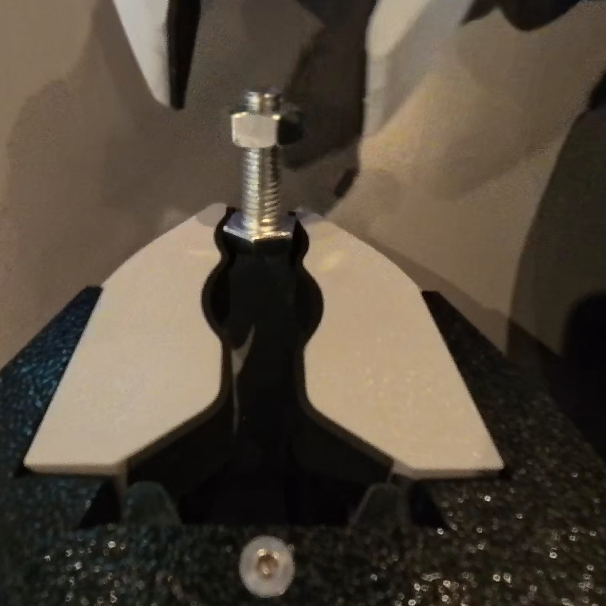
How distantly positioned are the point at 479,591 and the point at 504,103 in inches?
6.48

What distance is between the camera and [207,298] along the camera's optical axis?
3.63 inches

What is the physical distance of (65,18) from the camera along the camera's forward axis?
146mm

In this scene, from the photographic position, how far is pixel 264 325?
0.143 m

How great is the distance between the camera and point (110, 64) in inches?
5.76

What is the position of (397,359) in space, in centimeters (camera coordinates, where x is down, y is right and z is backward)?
(0.9, 1.6, -8.3)

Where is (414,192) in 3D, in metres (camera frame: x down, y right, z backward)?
(-0.039, 0.037, -0.158)

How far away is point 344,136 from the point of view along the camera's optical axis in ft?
0.516

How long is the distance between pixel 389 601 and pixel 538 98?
178 mm

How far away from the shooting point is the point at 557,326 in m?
0.159

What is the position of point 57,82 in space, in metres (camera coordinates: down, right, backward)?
(-0.076, -0.084, -0.142)

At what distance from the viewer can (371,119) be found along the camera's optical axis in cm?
9.9

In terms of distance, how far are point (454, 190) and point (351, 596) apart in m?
0.137

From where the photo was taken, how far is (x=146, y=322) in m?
0.085

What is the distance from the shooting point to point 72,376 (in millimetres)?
75
